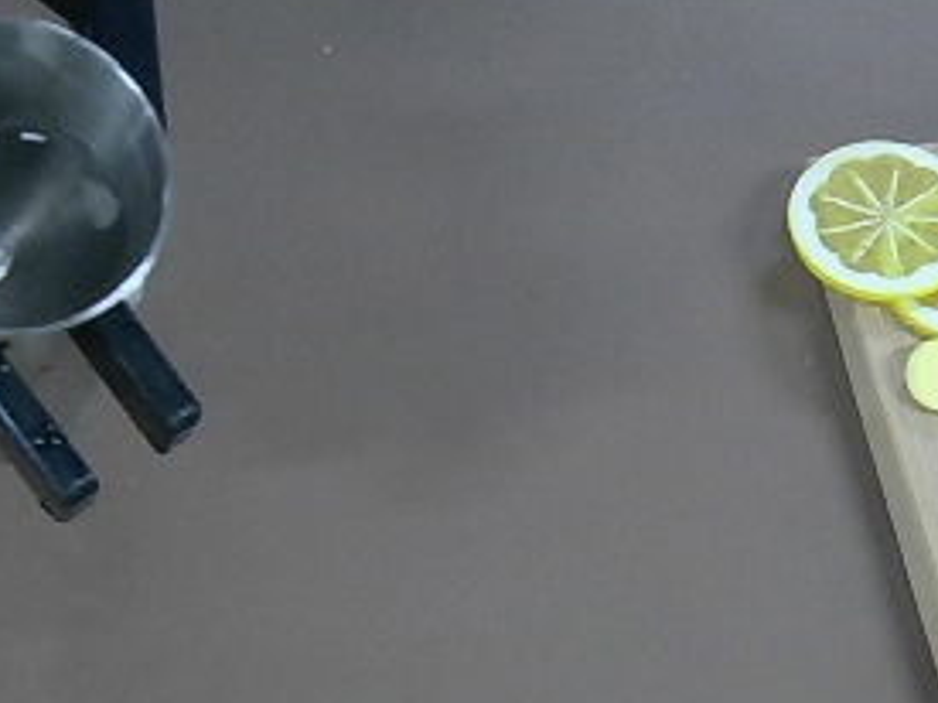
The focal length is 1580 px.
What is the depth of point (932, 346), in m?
0.462
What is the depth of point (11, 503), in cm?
46.0
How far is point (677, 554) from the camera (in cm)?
46.2
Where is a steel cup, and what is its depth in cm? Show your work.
Pixel: (1, 165)
Edge pixels: (0, 15), (0, 336)
Span in pixels = 336 - 15 = 321 px
Actual span ~ 4.9 cm
Depth = focal length * actual span / span in pixels = 1580 * 4.9 / 321 = 24.1 cm
